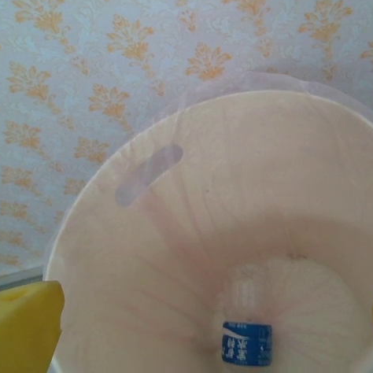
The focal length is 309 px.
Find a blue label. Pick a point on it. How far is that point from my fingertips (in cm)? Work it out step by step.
Where the fingertips would meet: at (220, 297), depth ≈ 9.3 cm
Blue label: at (246, 331), depth ≈ 41.5 cm
Ahead = object depth - fingertip depth = 41.5 - 9.3 = 32.2 cm
Right of the fingertips ≈ 3.6 cm
Down from the fingertips ≈ 16.7 cm
Total distance = √(ahead² + right² + down²) = √(32.2² + 3.6² + 16.7²) = 36.5 cm
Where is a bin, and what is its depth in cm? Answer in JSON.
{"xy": [200, 223], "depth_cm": 39.7}
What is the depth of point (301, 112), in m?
0.269
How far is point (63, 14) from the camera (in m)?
0.326
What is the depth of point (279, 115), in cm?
28.5
